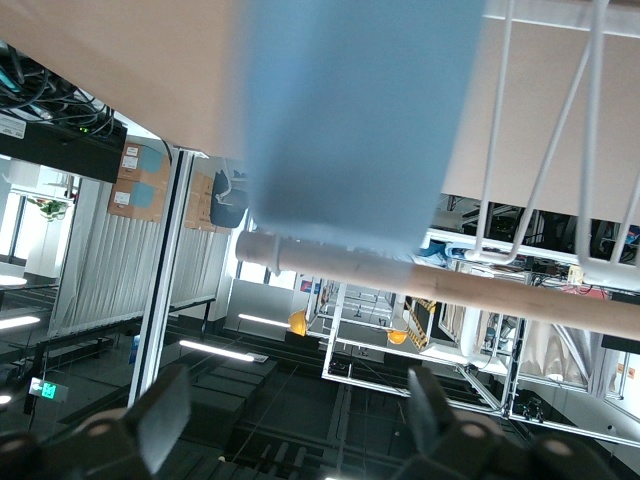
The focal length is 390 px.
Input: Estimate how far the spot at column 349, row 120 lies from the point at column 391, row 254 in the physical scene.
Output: 4.7 cm
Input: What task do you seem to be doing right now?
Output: It isn't clear, but a blurry light-blue object is right in front of you near a tan surface, so you may be handling or approaching it.
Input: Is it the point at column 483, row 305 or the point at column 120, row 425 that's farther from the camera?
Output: The point at column 483, row 305
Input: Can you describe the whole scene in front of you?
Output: You are looking at an upside-down view of an indoor workspace with a dark ceiling and strip lights. A blurry light-blue object and a tan surface fill the top of the view, with white wire rods to the right. Behind them are cardboard boxes, a corrugated wall, black cables and white metal shelving with hard hats and other items, and dark gripper parts show along the bottom edge.
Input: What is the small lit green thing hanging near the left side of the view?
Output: It looks like a lit green exit sign, seen upside down.
